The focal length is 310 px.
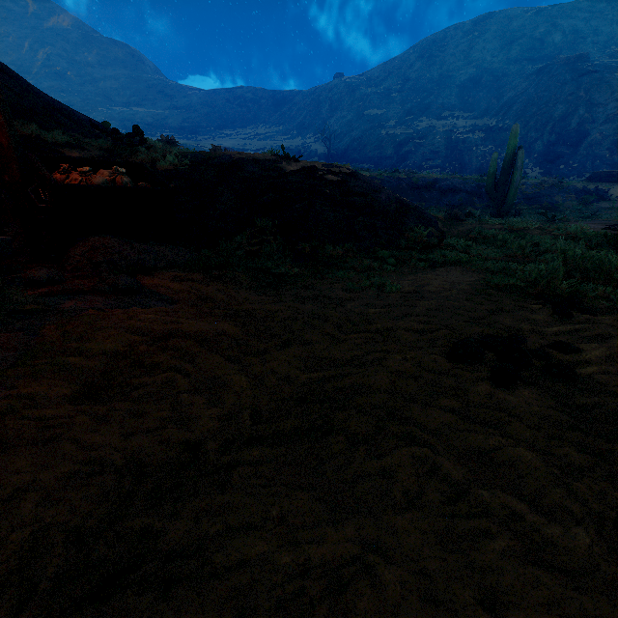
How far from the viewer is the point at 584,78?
40.6 metres

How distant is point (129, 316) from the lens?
2434 millimetres

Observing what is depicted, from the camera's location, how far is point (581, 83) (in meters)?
40.3

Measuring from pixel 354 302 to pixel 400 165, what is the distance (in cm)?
4777

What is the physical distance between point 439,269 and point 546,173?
40.7 m

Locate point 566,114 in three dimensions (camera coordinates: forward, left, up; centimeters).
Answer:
(3891, -3240, 2450)

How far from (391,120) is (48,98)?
208ft

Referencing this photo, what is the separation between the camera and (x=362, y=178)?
837cm

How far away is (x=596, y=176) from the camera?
23.9 metres

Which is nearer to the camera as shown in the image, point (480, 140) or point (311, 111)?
point (480, 140)

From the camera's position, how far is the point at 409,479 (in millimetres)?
1123

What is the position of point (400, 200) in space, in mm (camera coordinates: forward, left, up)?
(8570, -2531, 3013)

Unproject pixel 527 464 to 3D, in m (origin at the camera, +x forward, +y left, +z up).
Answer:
(1.14, -0.81, -0.58)

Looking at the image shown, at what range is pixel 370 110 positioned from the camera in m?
63.0

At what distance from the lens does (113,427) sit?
1.40 m

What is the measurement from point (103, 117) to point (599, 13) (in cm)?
10691

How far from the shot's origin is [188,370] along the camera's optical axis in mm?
1935

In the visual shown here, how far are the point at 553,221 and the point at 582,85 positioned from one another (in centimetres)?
4624

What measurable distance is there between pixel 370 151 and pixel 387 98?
2363cm

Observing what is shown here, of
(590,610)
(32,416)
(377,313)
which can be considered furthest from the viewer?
(377,313)

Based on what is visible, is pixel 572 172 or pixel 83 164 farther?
pixel 572 172

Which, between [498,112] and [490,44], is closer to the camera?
[498,112]

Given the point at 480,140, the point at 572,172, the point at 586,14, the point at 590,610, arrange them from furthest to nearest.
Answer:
1. the point at 586,14
2. the point at 480,140
3. the point at 572,172
4. the point at 590,610
